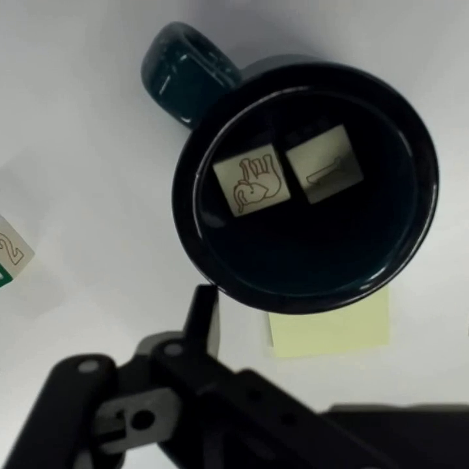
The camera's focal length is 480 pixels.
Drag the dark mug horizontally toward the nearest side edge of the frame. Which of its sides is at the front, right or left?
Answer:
Right
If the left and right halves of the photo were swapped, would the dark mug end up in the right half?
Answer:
No
